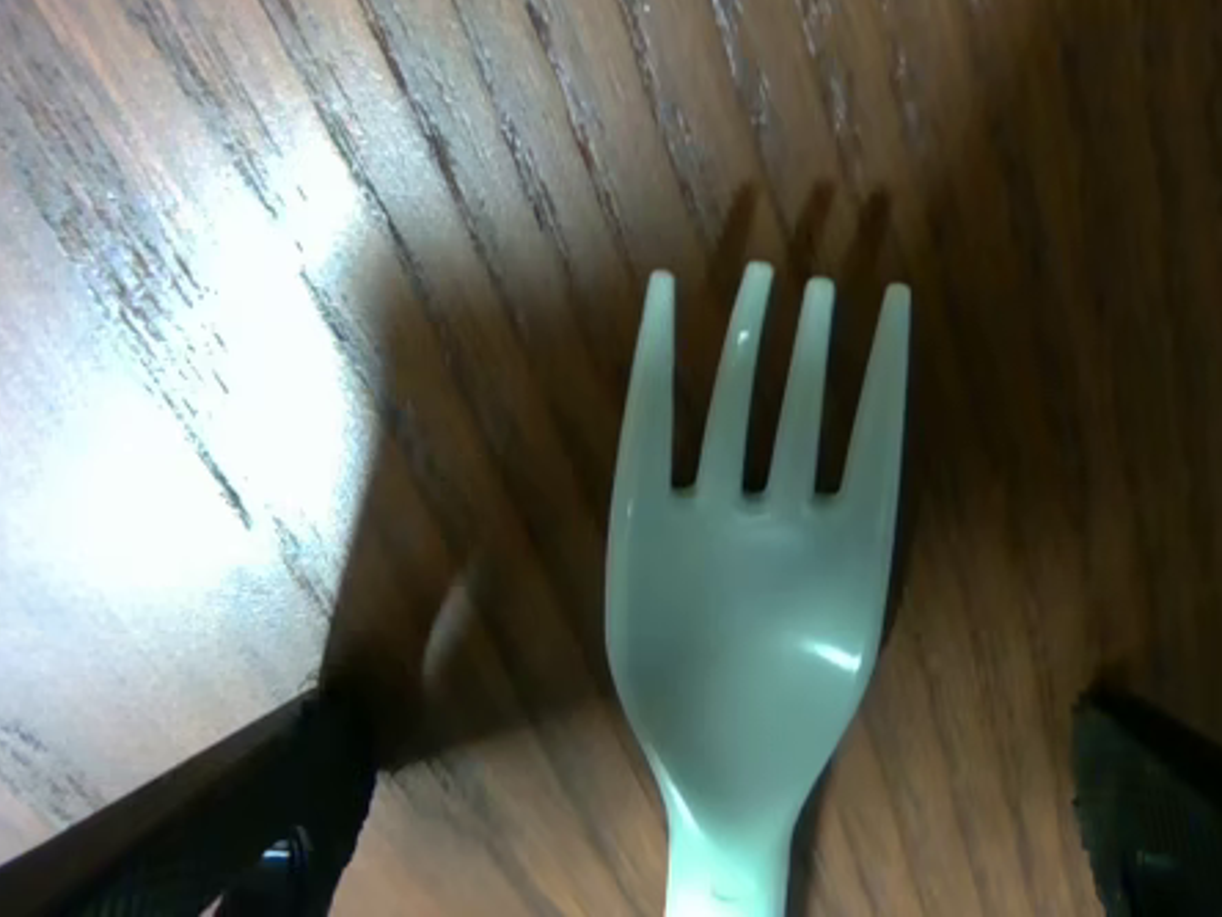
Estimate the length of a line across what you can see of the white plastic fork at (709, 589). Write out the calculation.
Actual size ≈ 2.5 cm
Edge pixels: (609, 578), (883, 609)
Size in pixels = √((883 − 609)² + (609 − 578)²) = 276 px
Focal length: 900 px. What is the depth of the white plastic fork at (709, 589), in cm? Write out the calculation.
Distance = focal length × actual size / size in pixels = 900 × 2.5 / 276 = 8.2 cm
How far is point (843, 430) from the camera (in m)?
0.078
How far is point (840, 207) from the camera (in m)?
0.070
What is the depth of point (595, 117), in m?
0.067
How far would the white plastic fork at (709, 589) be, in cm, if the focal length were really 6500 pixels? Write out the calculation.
Distance = focal length × actual size / size in pixels = 6500 × 2.5 / 276 = 58.9 cm
